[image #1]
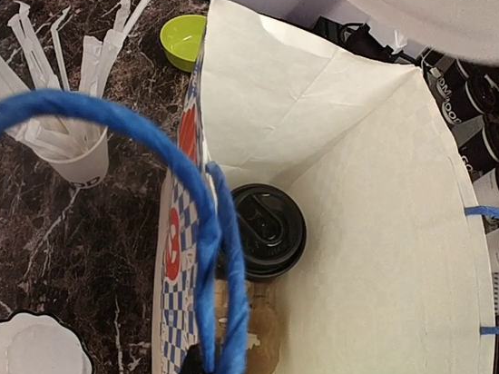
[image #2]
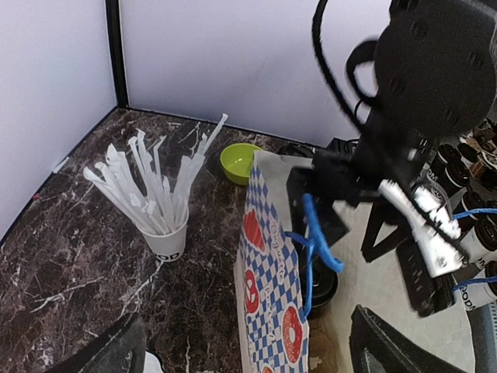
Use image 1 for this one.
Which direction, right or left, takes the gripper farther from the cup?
Right

